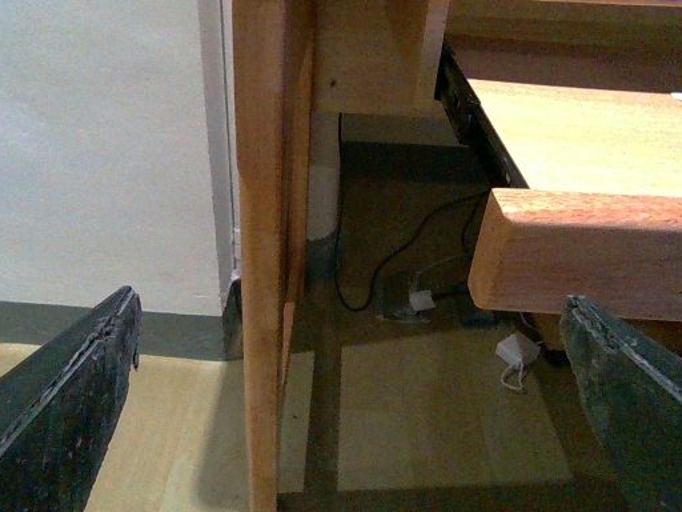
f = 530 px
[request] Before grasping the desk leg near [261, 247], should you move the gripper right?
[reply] No.
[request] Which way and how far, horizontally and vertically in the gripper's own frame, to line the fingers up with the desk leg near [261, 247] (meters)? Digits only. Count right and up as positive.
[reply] [-0.045, -0.201]
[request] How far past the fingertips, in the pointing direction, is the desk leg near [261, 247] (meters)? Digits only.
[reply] 0.307
